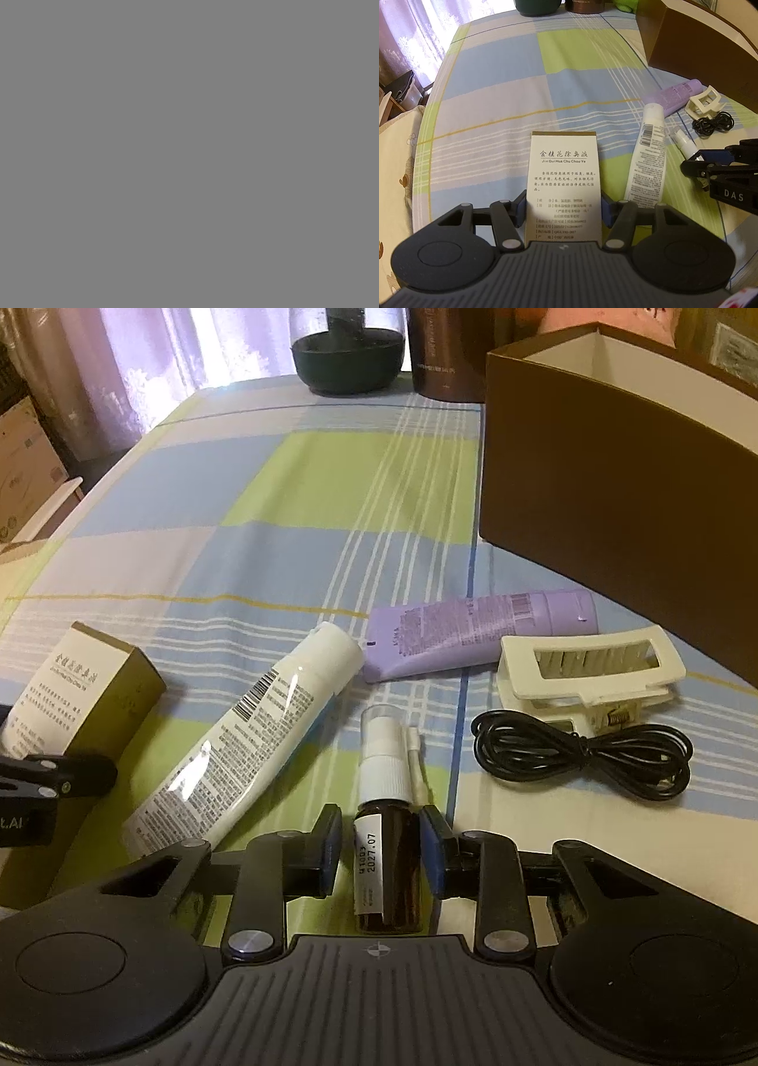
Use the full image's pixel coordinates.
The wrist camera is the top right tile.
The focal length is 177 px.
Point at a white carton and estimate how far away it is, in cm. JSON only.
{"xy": [565, 170], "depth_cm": 13.7}
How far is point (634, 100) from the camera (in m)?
0.22
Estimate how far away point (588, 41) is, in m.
0.28
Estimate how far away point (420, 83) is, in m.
1.16
